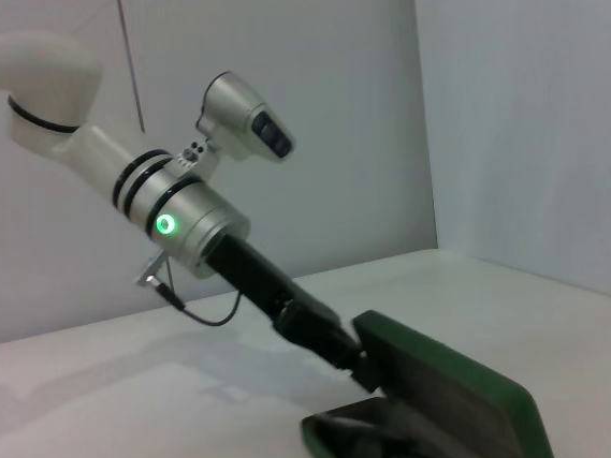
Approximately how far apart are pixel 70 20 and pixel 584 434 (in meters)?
0.62

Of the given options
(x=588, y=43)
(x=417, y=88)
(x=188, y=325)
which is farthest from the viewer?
(x=417, y=88)

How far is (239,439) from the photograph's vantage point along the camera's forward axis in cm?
45.0

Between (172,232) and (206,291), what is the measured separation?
1.326 ft

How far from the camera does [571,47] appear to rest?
59.0 cm

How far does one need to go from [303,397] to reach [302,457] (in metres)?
0.09

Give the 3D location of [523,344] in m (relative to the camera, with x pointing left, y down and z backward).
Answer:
(-0.183, 0.097, -0.541)

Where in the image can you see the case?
(460, 394)

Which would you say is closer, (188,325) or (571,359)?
(571,359)

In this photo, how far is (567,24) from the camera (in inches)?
23.17

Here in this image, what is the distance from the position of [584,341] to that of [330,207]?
416 millimetres

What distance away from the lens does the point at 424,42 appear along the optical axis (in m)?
0.81

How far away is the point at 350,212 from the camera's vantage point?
2.921 ft

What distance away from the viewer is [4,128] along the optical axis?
70.8 centimetres

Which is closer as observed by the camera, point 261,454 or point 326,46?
point 261,454

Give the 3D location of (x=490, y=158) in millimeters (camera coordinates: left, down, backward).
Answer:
(-212, -81, -742)

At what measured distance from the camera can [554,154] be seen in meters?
0.64

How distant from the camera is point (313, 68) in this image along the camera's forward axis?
2.676ft
